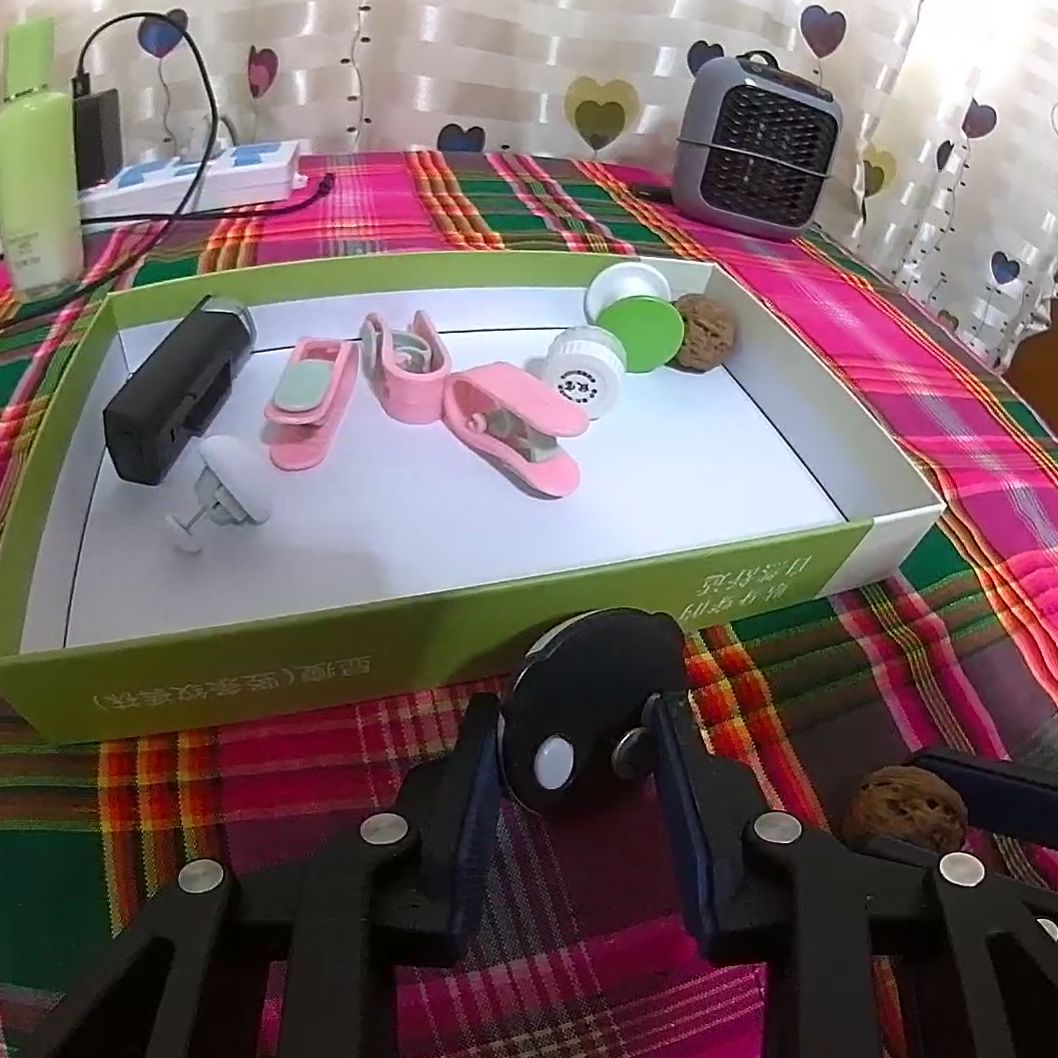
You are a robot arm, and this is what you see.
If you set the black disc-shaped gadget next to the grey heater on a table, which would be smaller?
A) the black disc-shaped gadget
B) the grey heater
A) the black disc-shaped gadget
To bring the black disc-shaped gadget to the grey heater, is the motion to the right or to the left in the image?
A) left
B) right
B) right
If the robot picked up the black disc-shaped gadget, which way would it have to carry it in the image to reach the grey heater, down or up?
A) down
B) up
B) up
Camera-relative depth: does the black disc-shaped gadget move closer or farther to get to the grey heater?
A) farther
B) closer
A) farther
